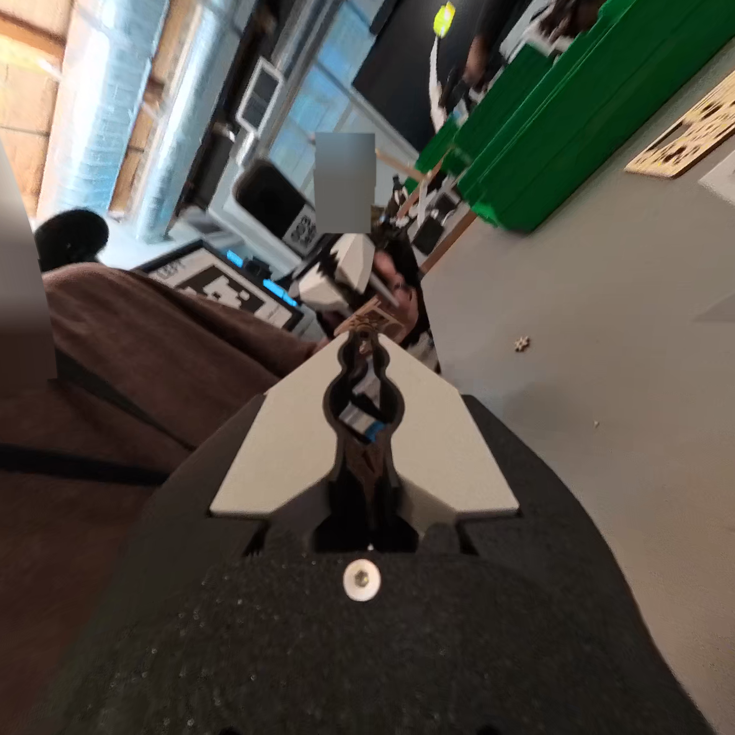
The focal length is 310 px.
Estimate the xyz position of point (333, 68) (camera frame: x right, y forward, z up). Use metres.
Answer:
(-0.458, 4.121, 3.993)

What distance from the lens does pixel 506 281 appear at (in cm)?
40.0

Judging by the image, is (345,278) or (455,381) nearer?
(345,278)

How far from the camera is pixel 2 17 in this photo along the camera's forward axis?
6.347 feet

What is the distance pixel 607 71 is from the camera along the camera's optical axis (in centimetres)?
32.8

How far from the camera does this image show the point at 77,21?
76.75 inches

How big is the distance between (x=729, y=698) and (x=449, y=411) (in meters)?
0.127

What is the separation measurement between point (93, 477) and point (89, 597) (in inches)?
2.96

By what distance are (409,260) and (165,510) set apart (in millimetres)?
1190

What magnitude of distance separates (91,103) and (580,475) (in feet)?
11.288

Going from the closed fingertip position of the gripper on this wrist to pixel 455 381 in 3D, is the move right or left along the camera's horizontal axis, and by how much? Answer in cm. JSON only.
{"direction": "right", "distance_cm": 10.1}

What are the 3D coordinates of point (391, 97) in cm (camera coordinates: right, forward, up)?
(23.9, 313.5, 274.5)

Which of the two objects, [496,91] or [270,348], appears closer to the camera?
[270,348]

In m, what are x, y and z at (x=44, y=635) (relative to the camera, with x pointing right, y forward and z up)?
(-0.172, 0.165, -0.143)

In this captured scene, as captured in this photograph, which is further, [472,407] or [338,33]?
[338,33]

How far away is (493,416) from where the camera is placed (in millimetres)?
87

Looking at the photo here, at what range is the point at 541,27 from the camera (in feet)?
2.904

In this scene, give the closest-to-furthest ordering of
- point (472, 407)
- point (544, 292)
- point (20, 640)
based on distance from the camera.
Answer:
point (472, 407) → point (20, 640) → point (544, 292)

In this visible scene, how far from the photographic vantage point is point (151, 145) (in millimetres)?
2869

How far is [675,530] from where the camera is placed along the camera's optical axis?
129 millimetres

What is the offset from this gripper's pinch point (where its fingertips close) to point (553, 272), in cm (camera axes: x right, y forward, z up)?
(19.5, 17.0, 8.4)

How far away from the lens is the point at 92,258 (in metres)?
1.564

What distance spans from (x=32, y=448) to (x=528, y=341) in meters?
0.387

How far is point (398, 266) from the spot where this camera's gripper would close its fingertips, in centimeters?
100.6

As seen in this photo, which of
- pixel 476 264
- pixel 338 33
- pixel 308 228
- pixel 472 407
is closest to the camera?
pixel 472 407

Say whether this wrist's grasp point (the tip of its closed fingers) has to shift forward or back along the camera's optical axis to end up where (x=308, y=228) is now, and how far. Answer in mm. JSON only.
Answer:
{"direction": "forward", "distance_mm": 136}

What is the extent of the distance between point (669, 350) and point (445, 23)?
13.538 ft
